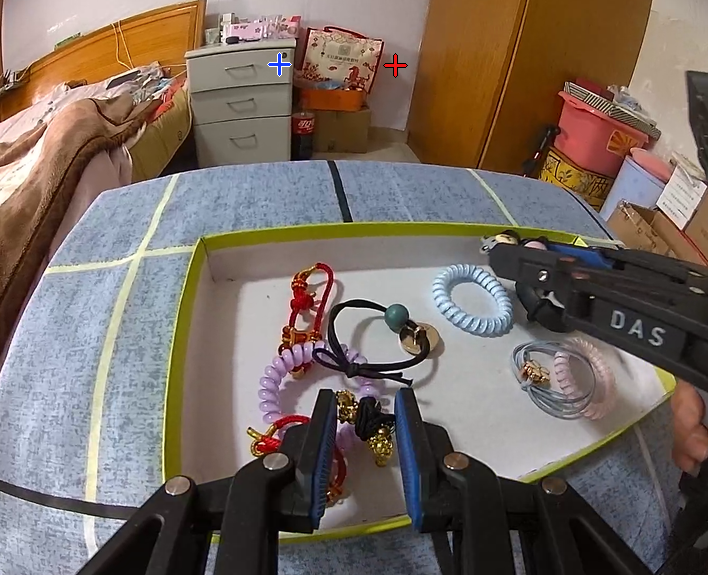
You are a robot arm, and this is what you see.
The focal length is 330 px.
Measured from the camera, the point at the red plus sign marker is 54.0 inches away.
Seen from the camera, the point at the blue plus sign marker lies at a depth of 36.6 inches.
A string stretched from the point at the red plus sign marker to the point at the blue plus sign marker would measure 28.6 inches.
